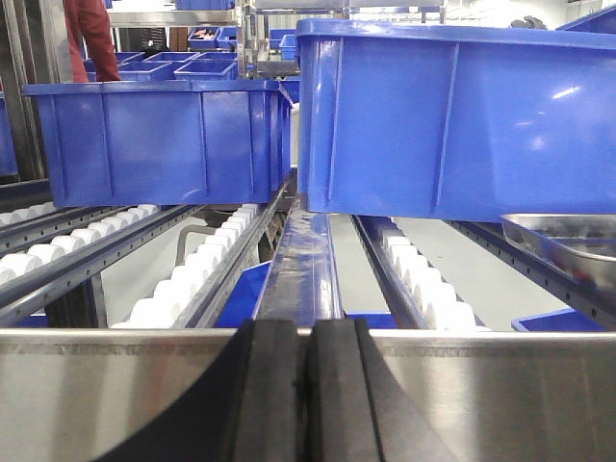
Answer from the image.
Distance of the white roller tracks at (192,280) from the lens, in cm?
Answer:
roughly 36.3 centimetres
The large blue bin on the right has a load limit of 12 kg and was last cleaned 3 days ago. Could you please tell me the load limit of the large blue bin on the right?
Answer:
The load limit of the large blue bin on the right is 12 kg.
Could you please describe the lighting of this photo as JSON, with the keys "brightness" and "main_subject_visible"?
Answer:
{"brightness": "bright", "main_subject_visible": true}
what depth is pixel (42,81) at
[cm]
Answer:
roughly 77.2 centimetres
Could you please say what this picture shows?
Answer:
The picture shows blue bins on a metal rack with rows of white rollers, with dark gripper fingers at the bottom edge.
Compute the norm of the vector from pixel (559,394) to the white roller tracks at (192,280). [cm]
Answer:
roughly 26.2 centimetres
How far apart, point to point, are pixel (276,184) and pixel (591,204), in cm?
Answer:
roughly 43.9 centimetres
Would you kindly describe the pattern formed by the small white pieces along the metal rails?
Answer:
The small white pieces repeat one after another in straight rows along the rails.
